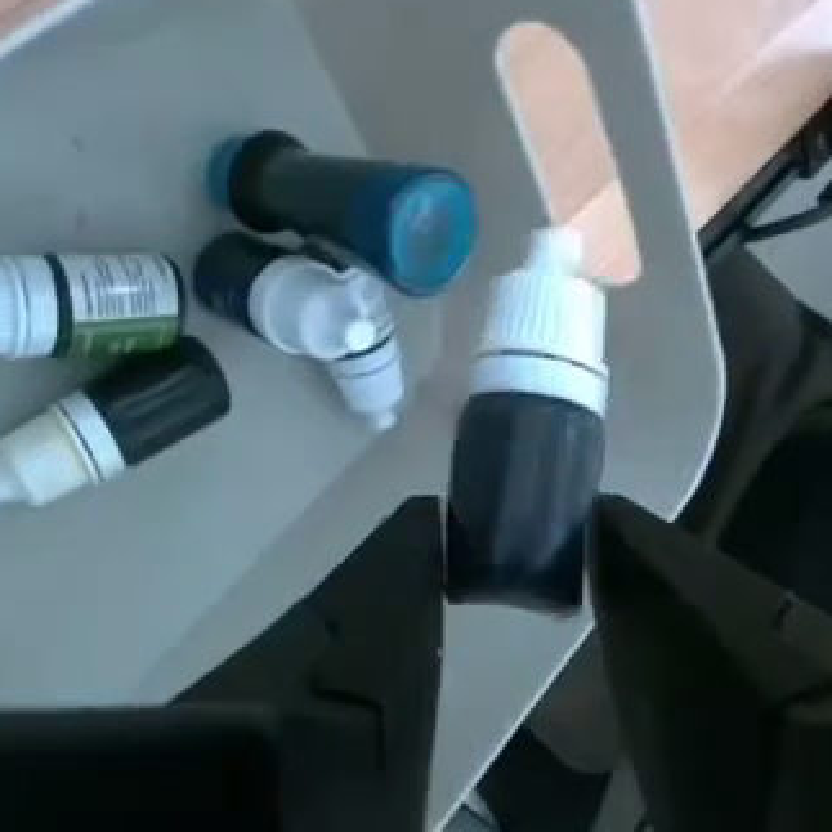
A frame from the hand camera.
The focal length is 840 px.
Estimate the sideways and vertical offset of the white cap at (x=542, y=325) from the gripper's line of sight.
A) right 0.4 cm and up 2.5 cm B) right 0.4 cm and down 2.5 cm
A)
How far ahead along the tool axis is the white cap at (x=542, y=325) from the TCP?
0.5 cm
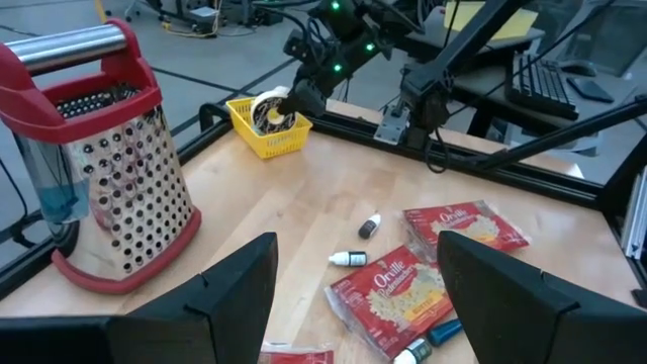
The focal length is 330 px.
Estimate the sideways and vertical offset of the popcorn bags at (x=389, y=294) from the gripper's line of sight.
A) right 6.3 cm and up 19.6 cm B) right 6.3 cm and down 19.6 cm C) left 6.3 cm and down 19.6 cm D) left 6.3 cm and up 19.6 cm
B)
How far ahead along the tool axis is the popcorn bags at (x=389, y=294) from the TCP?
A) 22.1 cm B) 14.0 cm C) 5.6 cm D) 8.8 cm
A)
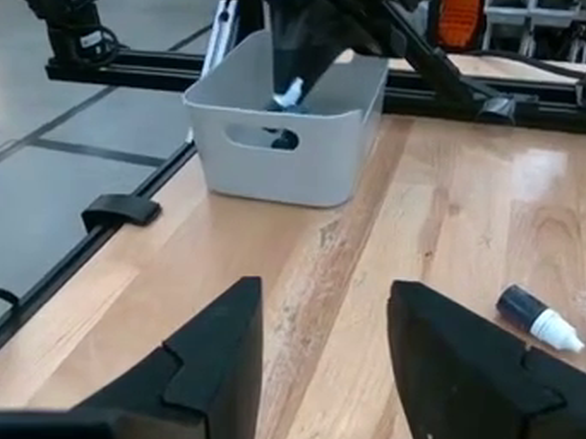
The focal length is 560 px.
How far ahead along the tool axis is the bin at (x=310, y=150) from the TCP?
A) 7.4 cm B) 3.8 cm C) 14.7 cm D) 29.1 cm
D)
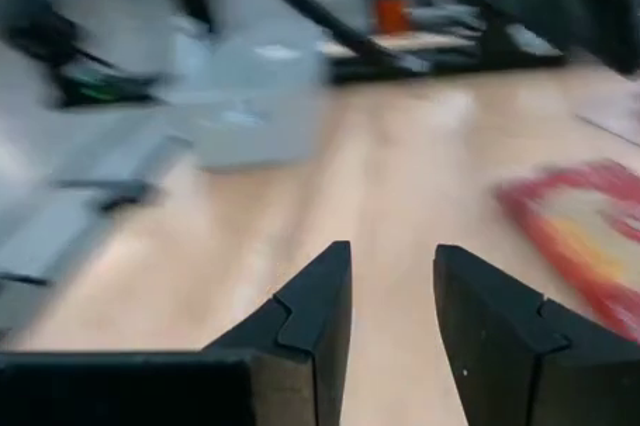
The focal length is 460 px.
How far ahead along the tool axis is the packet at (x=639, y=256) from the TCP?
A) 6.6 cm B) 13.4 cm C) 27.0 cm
B)
